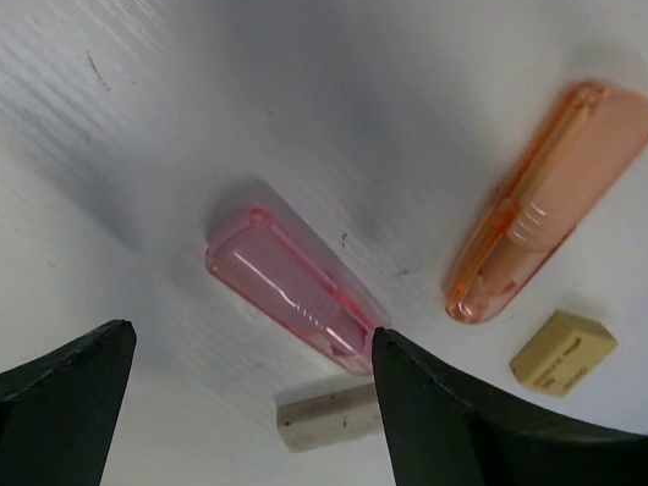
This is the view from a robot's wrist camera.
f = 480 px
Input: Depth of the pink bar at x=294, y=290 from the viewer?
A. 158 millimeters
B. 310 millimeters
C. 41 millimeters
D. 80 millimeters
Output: A. 158 millimeters
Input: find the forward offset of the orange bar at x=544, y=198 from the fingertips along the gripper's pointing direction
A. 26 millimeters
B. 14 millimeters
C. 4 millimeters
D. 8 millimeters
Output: A. 26 millimeters
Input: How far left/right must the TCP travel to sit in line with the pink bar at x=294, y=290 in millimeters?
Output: 14 millimeters to the right
